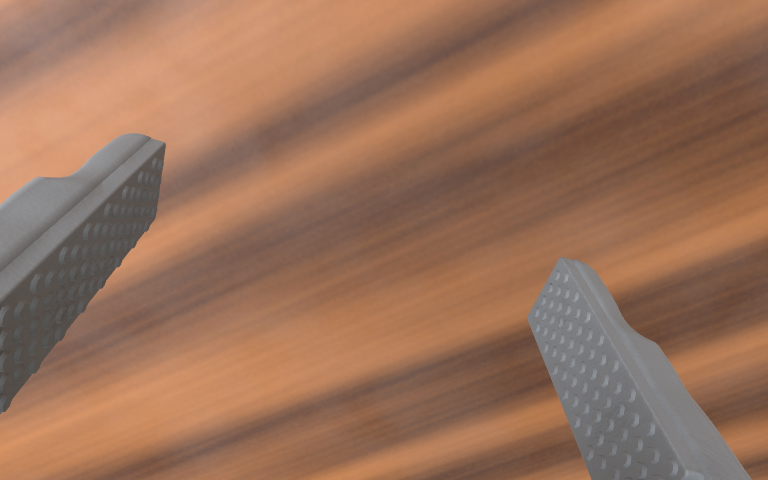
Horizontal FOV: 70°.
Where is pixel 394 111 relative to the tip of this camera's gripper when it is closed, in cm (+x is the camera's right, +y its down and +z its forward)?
(0.9, -4.2, 3.4)

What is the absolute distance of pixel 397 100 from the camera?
179mm

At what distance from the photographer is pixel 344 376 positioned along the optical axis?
0.764 feet

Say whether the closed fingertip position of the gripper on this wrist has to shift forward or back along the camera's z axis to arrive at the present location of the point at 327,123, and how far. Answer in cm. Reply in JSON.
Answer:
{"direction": "forward", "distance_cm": 3.6}

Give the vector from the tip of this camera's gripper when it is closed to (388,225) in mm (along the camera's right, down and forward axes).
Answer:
(7, -5, 54)

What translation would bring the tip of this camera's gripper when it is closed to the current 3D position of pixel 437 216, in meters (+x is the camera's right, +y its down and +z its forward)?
(0.025, -0.008, 0.052)

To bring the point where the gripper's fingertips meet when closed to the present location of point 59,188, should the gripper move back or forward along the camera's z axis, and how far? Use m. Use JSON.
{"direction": "back", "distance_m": 0.046}

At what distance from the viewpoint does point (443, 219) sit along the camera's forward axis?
19.9 cm

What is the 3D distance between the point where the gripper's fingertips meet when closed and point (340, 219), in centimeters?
5.4

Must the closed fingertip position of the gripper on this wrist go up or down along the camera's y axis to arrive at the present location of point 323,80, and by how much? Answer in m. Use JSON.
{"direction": "up", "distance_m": 0.050}

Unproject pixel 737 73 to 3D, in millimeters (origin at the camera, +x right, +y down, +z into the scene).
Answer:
(113, -53, 176)

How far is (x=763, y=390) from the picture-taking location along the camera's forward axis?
0.239 meters

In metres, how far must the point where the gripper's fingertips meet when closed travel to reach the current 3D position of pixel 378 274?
0.065

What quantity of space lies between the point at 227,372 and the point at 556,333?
0.146 meters

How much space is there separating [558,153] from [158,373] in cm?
18.1

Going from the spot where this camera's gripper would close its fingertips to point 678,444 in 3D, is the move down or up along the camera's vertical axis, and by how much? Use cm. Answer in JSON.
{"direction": "down", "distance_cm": 3.5}

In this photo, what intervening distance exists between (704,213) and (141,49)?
19.9 centimetres

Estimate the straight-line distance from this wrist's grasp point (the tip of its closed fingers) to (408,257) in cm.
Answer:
6.2

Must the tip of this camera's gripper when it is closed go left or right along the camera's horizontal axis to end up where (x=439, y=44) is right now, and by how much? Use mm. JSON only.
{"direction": "right", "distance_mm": 23}

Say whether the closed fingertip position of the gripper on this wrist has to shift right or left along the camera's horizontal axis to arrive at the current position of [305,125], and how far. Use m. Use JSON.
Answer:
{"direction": "left", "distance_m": 0.020}
